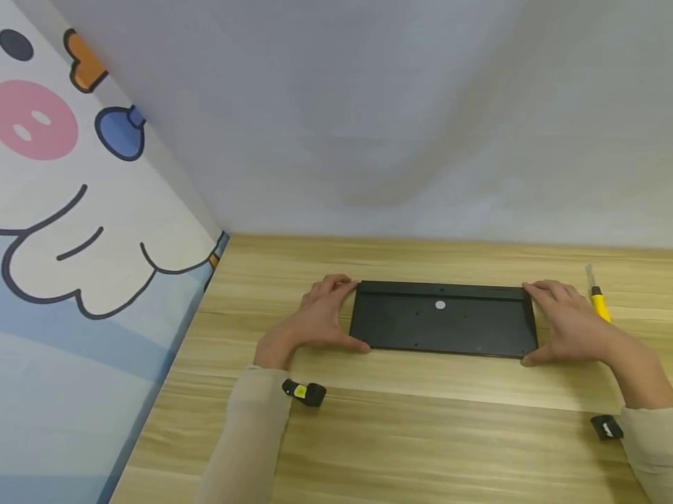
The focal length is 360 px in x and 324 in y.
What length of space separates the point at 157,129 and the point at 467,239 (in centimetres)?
52.4

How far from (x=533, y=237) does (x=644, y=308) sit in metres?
0.202

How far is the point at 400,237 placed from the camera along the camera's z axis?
63.5 cm

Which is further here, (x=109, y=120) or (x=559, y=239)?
(x=559, y=239)

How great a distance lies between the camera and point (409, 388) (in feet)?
1.616

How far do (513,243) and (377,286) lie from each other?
0.820ft

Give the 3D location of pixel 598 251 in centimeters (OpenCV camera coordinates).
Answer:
(43.1, -0.1, 53.9)

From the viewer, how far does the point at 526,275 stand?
0.562 metres

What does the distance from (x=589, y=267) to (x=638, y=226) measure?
0.322ft

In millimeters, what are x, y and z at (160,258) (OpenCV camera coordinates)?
(-270, 12, 596)

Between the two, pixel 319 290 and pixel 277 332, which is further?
pixel 319 290

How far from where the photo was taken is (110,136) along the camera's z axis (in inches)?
19.95

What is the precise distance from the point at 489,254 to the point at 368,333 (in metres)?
0.256

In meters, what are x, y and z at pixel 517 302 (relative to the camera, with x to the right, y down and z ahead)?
(0.285, 0.089, 0.532)

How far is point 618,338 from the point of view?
0.376 metres

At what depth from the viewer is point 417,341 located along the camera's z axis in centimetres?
53.2

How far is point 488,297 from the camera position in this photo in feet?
1.765

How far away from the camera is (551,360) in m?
0.452

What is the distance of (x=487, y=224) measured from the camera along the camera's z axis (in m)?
0.572

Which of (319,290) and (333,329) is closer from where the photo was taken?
(333,329)

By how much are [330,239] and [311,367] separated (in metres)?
0.254
